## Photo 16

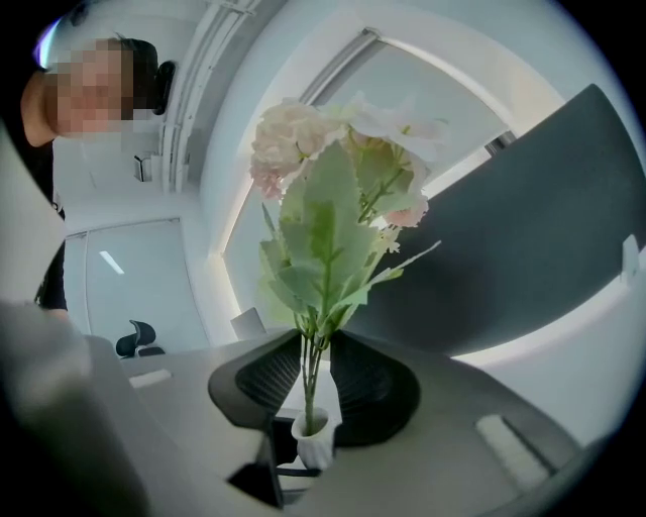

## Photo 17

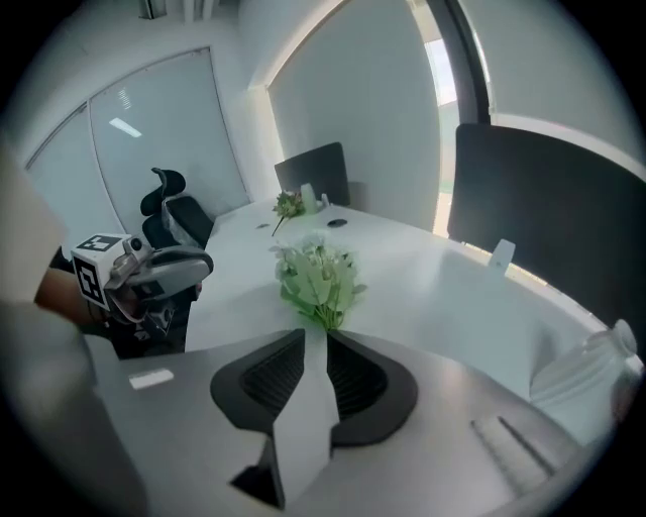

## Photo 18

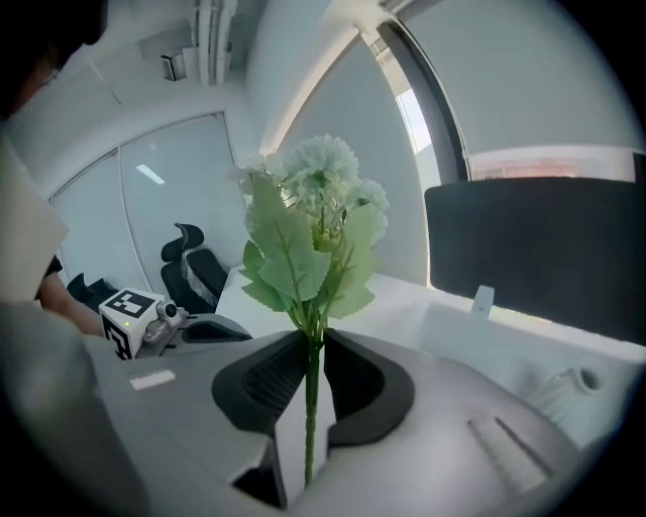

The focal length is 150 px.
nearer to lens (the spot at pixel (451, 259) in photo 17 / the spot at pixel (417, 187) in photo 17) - The spot at pixel (451, 259) in photo 17.
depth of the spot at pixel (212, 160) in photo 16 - 104.7 centimeters.
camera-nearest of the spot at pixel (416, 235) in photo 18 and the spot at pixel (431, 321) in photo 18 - The spot at pixel (431, 321) in photo 18.
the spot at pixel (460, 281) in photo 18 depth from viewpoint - 25.0 centimeters.
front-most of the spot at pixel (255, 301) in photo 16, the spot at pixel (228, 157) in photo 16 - The spot at pixel (228, 157) in photo 16.
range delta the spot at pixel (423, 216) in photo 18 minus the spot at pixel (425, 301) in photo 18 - 13.6 centimeters.
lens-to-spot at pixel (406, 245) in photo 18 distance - 55.0 centimeters.
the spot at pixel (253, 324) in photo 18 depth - 41.6 centimeters.
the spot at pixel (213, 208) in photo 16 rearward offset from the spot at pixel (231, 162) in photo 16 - 43.0 centimeters.
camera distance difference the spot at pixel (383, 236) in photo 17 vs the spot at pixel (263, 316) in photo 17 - 13.0 centimeters.
